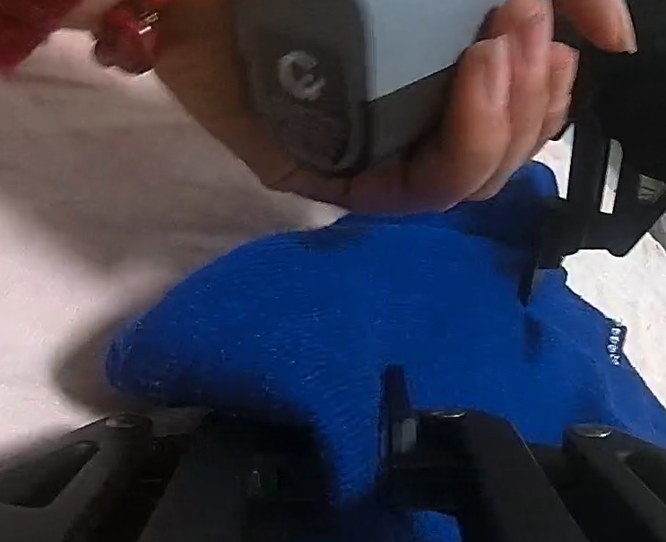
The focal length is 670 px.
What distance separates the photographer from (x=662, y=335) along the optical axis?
43.5 cm

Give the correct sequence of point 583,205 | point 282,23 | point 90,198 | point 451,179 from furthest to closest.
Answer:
point 583,205, point 90,198, point 451,179, point 282,23

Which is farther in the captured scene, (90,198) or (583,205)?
(583,205)

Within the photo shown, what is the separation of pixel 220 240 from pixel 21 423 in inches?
3.75

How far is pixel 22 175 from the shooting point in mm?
164

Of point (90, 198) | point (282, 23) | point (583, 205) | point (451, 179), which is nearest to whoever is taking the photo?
point (282, 23)

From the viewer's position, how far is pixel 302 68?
0.114 meters

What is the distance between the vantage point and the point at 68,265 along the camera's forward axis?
6.16 inches

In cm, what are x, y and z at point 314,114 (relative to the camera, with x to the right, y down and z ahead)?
(-0.4, -2.9, 12.1)

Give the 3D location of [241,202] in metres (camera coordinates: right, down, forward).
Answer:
(-0.031, -0.023, 0.222)

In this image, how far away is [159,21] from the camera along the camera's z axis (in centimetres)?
11.7

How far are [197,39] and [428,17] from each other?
4.4 cm

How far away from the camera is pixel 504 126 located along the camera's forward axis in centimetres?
13.2

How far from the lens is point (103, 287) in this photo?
160mm

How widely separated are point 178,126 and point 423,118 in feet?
0.415

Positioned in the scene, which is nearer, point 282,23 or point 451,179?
point 282,23

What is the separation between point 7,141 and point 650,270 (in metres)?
0.524

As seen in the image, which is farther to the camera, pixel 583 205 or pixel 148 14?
pixel 583 205

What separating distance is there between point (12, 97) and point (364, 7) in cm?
12.9

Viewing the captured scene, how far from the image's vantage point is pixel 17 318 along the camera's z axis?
0.137 m

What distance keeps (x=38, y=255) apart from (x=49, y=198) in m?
0.021

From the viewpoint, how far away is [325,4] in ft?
0.337

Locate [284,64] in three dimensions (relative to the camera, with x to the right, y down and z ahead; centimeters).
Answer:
(-0.9, -3.7, 11.5)
